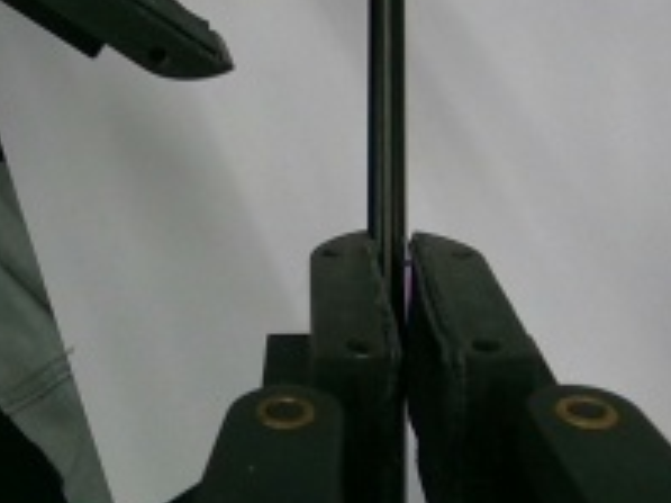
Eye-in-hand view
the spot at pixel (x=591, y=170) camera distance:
7.5 inches
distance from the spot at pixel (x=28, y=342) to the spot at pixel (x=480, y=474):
11.1 inches
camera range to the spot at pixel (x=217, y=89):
8.7 inches
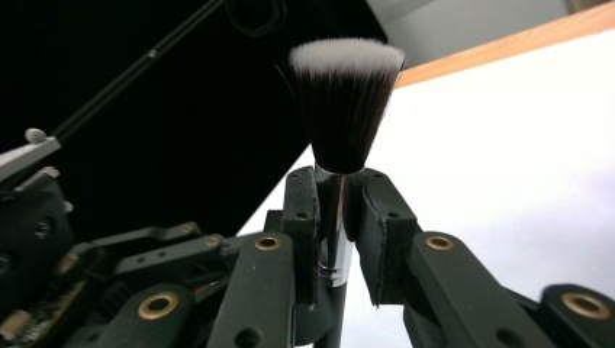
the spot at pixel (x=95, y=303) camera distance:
5.2 inches
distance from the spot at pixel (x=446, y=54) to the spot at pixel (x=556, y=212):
60.9 inches
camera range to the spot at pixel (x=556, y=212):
8.4 inches
